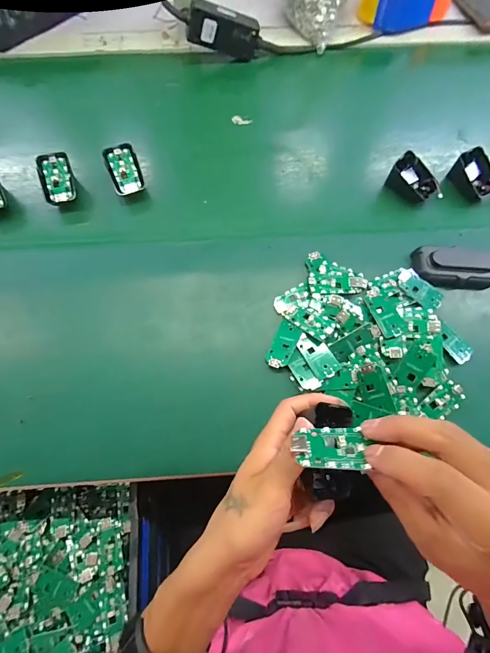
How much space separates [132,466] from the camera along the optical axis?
1.432 feet

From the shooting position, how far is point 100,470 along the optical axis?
0.414 m

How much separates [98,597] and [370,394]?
40.9cm

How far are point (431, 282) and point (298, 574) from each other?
0.418 m

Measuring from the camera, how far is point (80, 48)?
61.7 centimetres

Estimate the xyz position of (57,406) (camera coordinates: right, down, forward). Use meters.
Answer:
(-0.234, 0.100, 0.414)

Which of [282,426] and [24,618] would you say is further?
[24,618]

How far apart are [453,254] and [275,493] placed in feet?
1.296

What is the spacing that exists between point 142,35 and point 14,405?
0.663 m

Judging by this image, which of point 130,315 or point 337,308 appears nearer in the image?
point 337,308

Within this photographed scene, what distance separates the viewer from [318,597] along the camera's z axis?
1.307 feet

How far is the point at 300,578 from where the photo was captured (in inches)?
16.65

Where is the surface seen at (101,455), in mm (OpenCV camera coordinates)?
(-184, 166, 423)

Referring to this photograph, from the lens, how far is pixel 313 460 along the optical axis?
212 millimetres

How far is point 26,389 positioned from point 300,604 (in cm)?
41.0

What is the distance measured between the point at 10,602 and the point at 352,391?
0.489 m

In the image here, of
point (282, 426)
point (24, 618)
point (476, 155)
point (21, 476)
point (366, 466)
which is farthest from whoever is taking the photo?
point (476, 155)

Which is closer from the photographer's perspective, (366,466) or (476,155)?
(366,466)

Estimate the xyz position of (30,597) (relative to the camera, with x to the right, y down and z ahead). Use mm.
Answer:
(-267, 338, 405)

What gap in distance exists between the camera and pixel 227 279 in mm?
436

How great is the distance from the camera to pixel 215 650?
1.137 feet

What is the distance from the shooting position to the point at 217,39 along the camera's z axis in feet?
1.861

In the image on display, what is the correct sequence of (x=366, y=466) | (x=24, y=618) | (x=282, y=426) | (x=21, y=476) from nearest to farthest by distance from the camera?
1. (x=366, y=466)
2. (x=282, y=426)
3. (x=21, y=476)
4. (x=24, y=618)
